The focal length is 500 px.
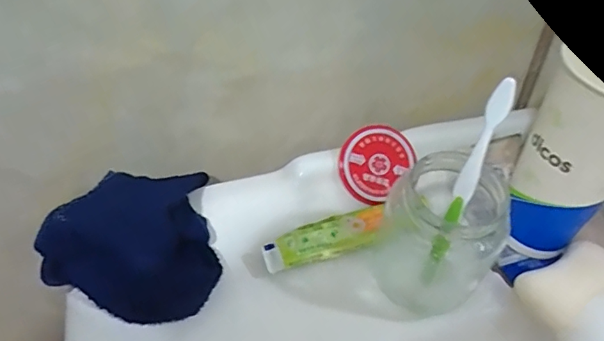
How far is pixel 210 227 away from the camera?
416 mm

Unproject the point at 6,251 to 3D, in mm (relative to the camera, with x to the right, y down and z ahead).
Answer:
(-275, 76, 468)

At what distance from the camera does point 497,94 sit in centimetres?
32.0

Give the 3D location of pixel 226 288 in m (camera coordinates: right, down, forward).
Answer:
(-0.060, 0.094, 0.398)

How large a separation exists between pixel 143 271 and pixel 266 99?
0.591ft

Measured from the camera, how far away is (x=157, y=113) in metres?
0.42

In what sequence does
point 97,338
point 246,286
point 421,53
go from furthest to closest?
1. point 421,53
2. point 246,286
3. point 97,338

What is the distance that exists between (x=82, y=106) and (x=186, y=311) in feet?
0.59

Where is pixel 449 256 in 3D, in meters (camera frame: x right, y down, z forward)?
(0.108, 0.063, 0.368)

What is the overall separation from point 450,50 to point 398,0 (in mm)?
79

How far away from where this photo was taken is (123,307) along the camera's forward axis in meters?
0.36

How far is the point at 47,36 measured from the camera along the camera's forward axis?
1.156ft

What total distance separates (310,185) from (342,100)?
87 mm

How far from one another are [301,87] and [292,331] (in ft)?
0.67

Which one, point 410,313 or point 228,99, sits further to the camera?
point 228,99

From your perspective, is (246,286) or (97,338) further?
(246,286)

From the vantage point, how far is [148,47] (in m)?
0.39

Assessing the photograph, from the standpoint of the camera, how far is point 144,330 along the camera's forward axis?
0.36m

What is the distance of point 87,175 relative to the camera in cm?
43.6

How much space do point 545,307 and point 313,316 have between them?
0.17m

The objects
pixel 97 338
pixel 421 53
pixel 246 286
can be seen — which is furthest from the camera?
pixel 421 53

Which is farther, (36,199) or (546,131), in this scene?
(36,199)

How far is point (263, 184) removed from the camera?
1.466ft
